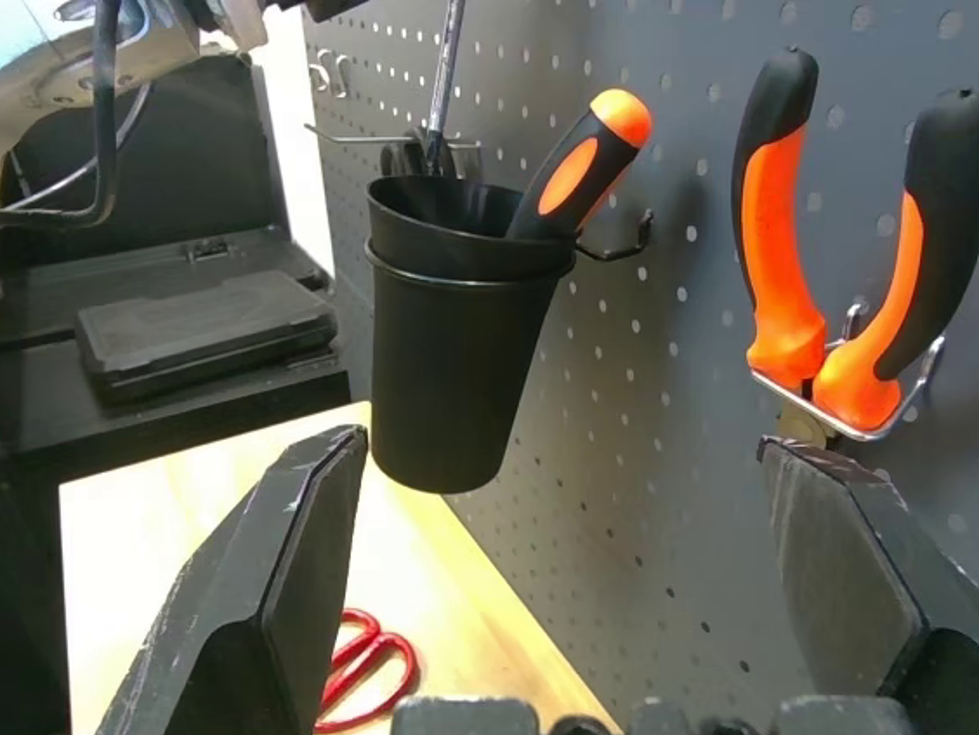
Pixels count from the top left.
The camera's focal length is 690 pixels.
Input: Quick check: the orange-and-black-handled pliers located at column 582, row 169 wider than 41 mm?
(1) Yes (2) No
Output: 2
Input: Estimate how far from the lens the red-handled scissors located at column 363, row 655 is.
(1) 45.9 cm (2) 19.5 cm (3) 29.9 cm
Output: 1
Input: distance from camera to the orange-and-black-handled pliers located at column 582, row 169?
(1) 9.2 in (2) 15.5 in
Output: 1
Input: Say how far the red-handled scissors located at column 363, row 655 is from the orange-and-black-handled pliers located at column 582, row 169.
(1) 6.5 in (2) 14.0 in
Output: 2
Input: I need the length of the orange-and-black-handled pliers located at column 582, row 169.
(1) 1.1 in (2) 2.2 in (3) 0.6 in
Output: 2
